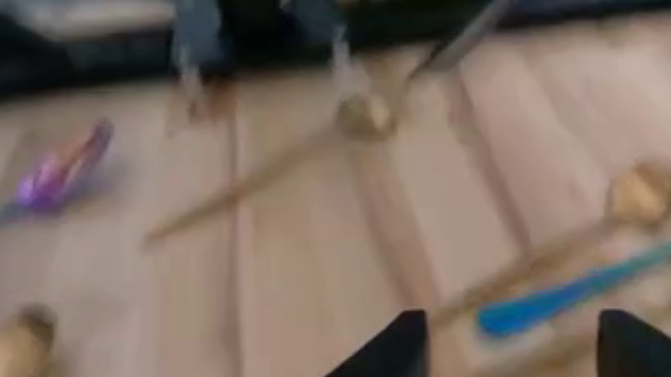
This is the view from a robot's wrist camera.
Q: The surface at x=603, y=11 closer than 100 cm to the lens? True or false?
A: true
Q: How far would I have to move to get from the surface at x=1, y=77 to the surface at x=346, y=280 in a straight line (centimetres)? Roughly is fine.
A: 33 cm
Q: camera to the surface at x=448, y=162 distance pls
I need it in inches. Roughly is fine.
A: 16 in
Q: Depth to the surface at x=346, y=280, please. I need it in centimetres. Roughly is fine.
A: 33 cm
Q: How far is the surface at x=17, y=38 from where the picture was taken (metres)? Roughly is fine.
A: 0.51 m
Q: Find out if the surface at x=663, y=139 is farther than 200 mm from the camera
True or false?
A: true
